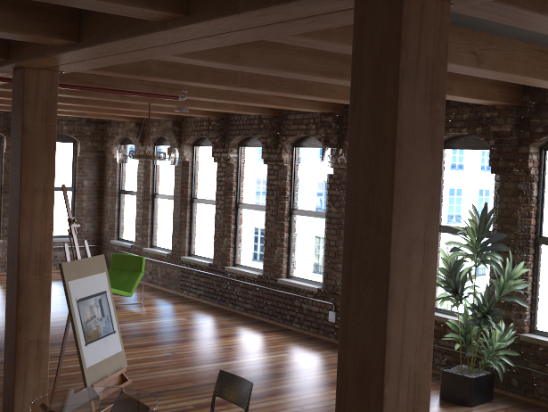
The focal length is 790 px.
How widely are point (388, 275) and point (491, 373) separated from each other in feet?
18.0

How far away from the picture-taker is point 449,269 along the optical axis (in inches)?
316

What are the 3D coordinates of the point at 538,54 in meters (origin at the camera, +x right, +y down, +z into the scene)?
(2.06, -1.17, 6.01)

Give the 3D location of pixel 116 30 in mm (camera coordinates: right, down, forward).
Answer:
(-973, -1084, 4950)

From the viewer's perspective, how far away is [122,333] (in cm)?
1094

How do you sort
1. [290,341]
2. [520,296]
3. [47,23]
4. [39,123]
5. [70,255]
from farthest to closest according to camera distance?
[70,255] > [290,341] > [520,296] > [39,123] > [47,23]

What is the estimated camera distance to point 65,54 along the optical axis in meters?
5.75

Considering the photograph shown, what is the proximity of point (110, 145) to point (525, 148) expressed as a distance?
33.9 feet

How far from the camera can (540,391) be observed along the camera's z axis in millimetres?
8100

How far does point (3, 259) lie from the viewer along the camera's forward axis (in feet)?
52.2

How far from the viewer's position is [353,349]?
10.9 ft

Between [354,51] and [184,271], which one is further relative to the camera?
[184,271]

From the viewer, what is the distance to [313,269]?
37.6 ft

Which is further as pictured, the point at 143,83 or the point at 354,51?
the point at 143,83

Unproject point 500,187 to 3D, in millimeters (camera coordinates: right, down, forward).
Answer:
(2488, -201, 8541)

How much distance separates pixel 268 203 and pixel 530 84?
622 centimetres

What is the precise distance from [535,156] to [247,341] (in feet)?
15.0

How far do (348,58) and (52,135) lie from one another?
2.62m

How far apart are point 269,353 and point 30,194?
428 cm

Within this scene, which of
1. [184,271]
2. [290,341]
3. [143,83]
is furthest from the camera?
[184,271]

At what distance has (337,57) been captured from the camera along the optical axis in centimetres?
672

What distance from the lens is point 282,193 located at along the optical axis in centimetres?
1187
